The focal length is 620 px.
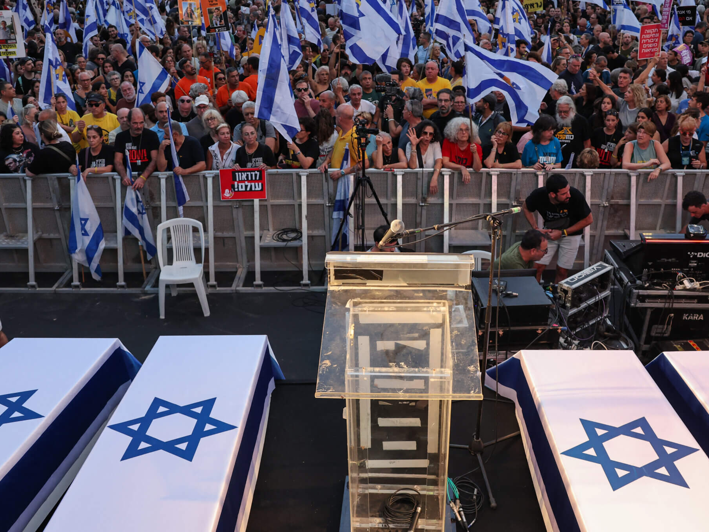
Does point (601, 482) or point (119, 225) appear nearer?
point (601, 482)

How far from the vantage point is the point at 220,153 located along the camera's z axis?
8.40m

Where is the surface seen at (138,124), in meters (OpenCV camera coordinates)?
(-2.82, -1.85, 8.17)

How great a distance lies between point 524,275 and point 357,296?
10.9 feet

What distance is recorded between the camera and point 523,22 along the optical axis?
10953 millimetres

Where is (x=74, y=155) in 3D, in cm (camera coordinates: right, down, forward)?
(-378, -150, 847)

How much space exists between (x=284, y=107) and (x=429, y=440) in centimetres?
517

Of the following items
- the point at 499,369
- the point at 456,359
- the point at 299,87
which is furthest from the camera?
the point at 299,87

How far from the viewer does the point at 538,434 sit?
441 centimetres

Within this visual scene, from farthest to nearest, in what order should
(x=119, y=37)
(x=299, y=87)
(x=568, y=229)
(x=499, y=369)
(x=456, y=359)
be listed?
(x=119, y=37)
(x=299, y=87)
(x=568, y=229)
(x=499, y=369)
(x=456, y=359)

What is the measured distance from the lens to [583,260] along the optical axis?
829 cm

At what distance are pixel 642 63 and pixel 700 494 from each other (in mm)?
11808

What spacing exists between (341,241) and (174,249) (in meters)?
2.15

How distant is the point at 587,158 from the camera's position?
7967 millimetres

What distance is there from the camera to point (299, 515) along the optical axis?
14.5ft

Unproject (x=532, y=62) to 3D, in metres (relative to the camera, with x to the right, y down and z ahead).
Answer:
(2.12, -2.41, 7.34)

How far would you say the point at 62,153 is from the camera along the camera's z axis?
832 centimetres

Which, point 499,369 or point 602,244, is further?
point 602,244

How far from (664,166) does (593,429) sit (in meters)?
5.10

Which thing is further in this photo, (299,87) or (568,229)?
(299,87)

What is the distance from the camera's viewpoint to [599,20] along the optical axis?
62.2 feet

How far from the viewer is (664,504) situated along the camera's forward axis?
3.44 m

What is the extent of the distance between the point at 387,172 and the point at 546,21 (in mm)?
13955
